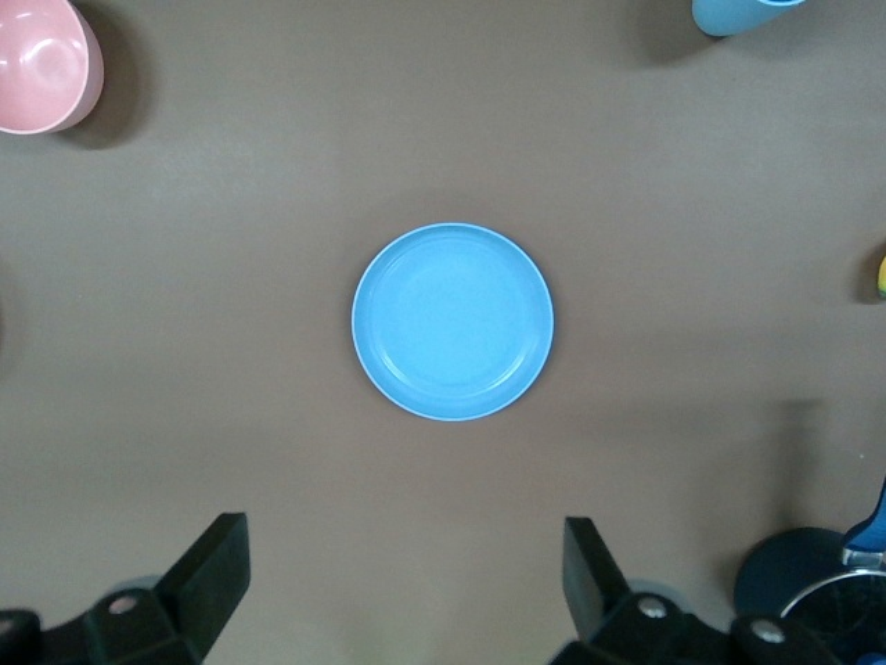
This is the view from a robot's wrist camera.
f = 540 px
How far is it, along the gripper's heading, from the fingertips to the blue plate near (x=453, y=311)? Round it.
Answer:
15 in
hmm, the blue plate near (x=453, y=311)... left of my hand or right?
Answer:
right
